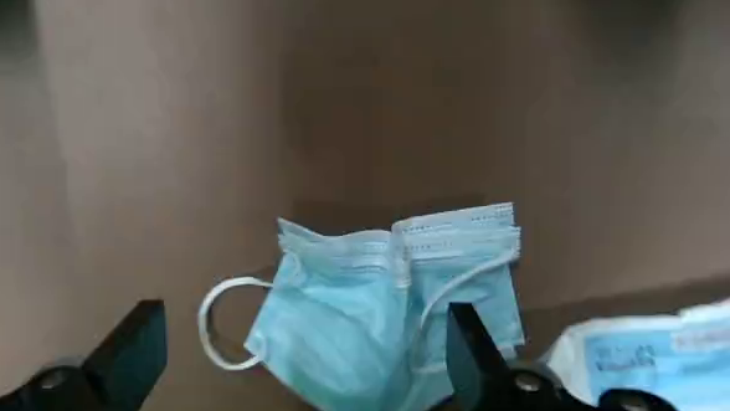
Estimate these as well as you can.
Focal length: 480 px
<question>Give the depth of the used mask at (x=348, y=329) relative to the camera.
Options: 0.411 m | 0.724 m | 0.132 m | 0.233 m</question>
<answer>0.233 m</answer>
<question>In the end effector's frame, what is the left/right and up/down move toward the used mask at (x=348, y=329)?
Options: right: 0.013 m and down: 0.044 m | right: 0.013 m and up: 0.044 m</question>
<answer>right: 0.013 m and down: 0.044 m</answer>
